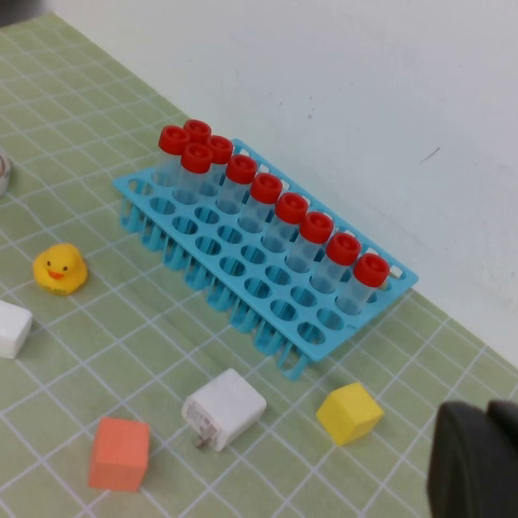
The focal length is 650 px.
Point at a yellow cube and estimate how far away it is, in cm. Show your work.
Location: (350, 412)
Endpoints: (326, 430), (370, 397)
Apparent span = √((370 - 326)² + (430 - 397)²) = 55 px
True span ≈ 4.7 cm
Distance = focal length × true span / apparent span = 650 × 4.7 / 55 = 55.5 cm
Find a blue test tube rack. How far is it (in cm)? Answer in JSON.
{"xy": [201, 242], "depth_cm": 64.2}
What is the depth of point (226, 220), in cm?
66.1
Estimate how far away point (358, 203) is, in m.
0.775
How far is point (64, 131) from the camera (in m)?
0.792
